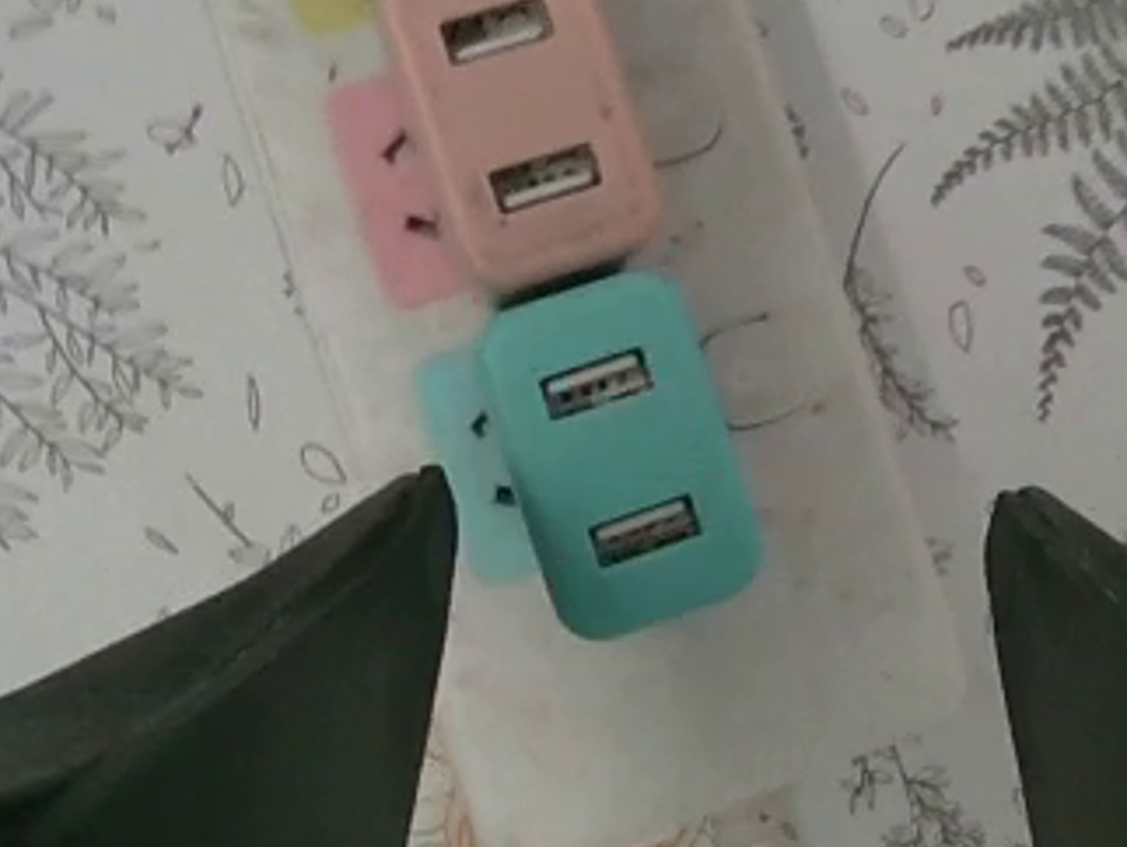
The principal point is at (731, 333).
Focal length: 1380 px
- so where's the teal plug relative to the camera? x, y, z please, in centimetres, axes x right, y down, z forward.
= (-1.3, 1.4, 15.9)
- Tell me the coordinates of the white socket strip in the camera's frame of reference, where the axes are x right, y down, z forward, in centimetres.
= (1.2, 3.8, 20.8)
